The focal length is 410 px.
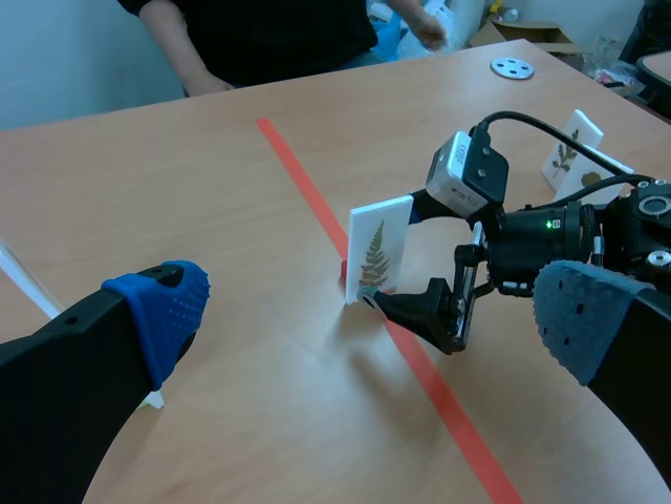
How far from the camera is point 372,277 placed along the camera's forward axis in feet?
1.230

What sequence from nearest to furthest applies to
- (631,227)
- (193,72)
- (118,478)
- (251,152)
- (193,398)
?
(631,227) → (118,478) → (193,398) → (251,152) → (193,72)

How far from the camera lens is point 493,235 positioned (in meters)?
0.279

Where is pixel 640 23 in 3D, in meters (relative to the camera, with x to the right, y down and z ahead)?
(1.420, -1.116, 1.929)

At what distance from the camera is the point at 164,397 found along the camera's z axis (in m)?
0.328

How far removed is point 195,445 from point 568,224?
0.996 ft

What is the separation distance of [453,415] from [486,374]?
0.050 meters

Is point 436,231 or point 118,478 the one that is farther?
point 436,231

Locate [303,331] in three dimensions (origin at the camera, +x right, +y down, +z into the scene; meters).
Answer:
(-0.032, 0.064, 0.370)

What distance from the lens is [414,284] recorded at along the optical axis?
40.8cm

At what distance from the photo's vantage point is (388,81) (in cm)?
63.7

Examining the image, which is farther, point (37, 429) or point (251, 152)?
point (251, 152)

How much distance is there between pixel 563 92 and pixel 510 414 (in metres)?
0.565

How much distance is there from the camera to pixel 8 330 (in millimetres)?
356

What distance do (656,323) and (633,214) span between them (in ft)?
0.675

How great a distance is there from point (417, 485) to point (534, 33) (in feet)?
7.902

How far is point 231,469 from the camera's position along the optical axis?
0.980 feet

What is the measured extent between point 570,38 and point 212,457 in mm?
2642

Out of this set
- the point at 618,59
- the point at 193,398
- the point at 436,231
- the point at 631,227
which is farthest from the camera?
the point at 618,59

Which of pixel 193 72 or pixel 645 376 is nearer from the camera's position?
pixel 645 376

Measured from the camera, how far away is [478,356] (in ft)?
1.193

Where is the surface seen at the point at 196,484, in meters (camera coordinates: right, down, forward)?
(-0.102, 0.160, 0.291)

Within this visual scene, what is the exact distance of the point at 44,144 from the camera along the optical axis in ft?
1.665
